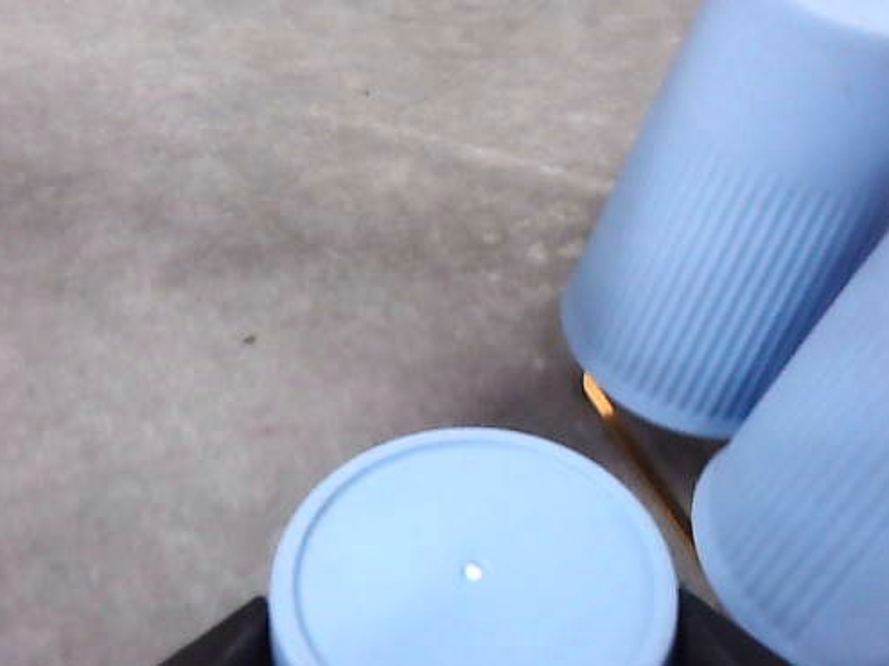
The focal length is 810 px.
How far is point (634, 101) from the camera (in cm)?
41.7
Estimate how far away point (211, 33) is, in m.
0.435
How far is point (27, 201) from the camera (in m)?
0.334
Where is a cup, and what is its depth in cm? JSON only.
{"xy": [475, 584], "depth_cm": 10.4}
